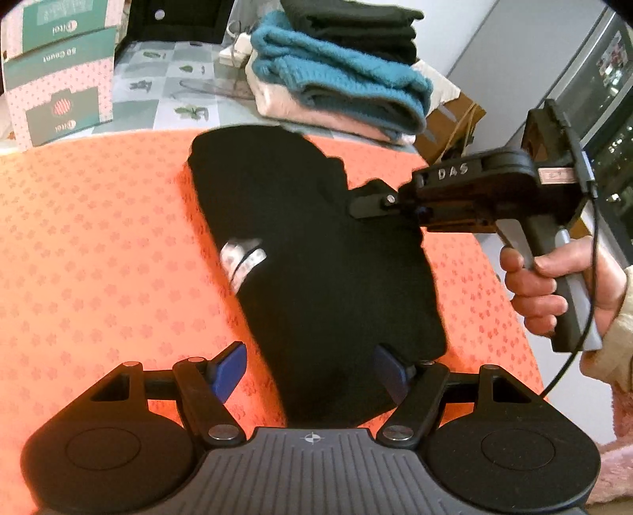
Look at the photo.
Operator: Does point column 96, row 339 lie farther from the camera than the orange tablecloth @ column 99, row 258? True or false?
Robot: false
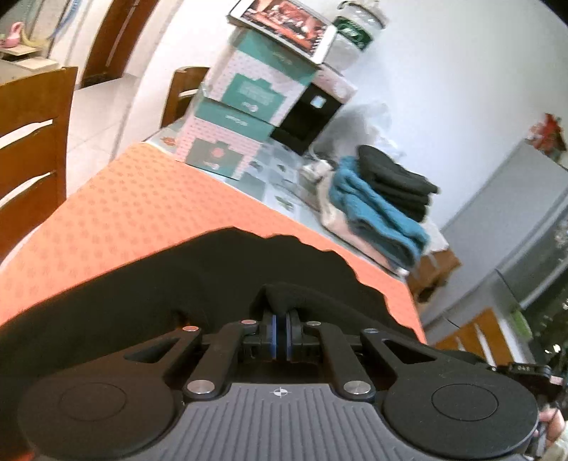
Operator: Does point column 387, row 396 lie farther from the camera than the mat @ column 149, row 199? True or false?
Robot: false
